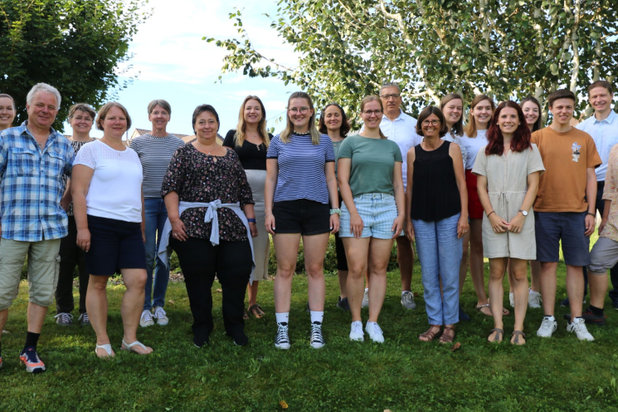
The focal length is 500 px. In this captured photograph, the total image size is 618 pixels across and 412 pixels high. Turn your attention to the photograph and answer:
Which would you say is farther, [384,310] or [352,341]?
[384,310]

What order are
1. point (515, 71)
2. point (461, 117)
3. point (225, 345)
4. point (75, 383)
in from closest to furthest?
1. point (75, 383)
2. point (225, 345)
3. point (461, 117)
4. point (515, 71)

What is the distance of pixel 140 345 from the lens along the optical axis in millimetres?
4348

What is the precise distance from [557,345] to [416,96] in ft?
24.9

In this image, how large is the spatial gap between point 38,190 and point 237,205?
1.61m

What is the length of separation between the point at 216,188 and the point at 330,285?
374 cm

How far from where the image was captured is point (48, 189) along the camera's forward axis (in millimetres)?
4022

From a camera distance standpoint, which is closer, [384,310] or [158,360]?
[158,360]

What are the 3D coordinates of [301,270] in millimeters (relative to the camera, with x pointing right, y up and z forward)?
(-141, -1256, 9767)

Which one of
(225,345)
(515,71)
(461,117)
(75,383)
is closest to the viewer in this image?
(75,383)

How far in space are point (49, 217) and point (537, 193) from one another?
4364mm

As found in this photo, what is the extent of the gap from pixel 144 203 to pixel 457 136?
346cm

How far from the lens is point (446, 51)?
9122 mm

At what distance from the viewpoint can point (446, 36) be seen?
9059 millimetres

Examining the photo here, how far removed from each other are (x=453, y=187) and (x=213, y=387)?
2716 mm

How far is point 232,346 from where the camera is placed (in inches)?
176

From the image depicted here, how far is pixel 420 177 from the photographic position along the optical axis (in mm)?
4730

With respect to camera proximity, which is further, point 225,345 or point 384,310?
point 384,310

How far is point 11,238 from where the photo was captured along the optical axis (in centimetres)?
386

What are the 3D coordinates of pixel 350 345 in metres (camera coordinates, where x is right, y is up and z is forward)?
(0.38, -1.26, 4.51)

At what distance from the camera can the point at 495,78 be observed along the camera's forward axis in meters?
9.07

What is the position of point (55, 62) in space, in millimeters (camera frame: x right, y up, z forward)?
(-6276, 3546, 12559)

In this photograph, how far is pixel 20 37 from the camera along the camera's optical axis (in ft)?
38.2
